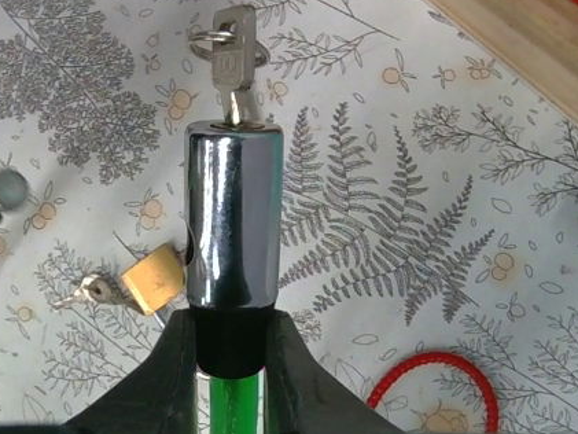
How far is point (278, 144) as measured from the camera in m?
0.132

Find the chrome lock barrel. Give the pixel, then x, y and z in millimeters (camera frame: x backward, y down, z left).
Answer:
(232, 234), at (-129, 4, 12)

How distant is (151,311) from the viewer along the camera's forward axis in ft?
0.971

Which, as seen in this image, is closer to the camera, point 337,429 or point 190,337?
point 337,429

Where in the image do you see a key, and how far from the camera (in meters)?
[232, 52], 0.134 meters

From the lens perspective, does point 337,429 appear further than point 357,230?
No

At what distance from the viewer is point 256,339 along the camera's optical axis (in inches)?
5.26

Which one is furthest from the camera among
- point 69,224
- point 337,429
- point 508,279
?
point 69,224

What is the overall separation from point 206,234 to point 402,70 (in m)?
0.205

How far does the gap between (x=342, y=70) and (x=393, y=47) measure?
0.027 m

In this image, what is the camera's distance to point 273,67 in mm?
312

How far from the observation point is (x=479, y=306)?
0.959ft

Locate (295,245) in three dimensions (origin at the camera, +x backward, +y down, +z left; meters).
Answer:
(-0.303, 0.015, -0.003)

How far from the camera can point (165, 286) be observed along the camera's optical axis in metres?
0.295

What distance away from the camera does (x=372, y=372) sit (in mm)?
294

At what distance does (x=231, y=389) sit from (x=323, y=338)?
16.6cm

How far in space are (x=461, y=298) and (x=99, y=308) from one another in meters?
0.186

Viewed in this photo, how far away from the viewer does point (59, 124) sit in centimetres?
32.1

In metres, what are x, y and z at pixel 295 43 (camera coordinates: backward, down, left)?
(-0.312, -0.089, -0.003)
